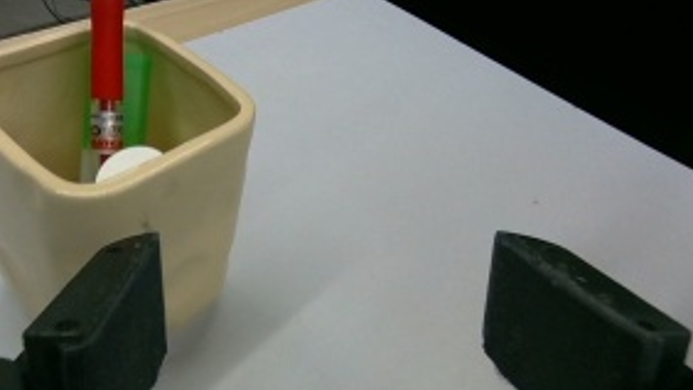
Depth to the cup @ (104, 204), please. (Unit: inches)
It's roughly 5.7 in from the lens.
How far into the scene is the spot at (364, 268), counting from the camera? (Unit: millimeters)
The depth is 302 mm.
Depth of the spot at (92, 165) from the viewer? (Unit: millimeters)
Roughly 189 mm from the viewpoint.
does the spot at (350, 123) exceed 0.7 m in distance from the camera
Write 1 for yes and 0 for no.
0
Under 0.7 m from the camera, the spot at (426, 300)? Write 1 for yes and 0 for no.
1
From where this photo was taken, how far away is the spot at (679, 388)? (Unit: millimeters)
73 mm or so.
